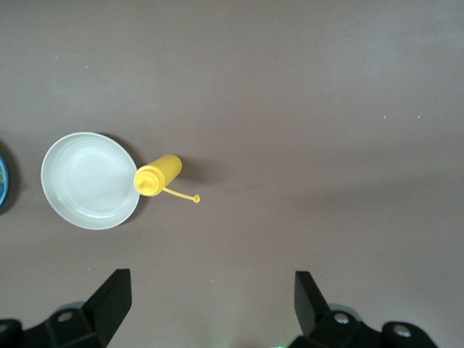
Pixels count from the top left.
**Question:** If the gripper were to line up with the yellow squeeze bottle located at column 152, row 177, would it shift left or right?
**Answer:** Left

**Question:** How far is it, along the gripper's heading, from the fingertips to the yellow squeeze bottle located at column 152, row 177 (millimeters)? Spell it out.
**Answer:** Two hundred fifty-six millimetres

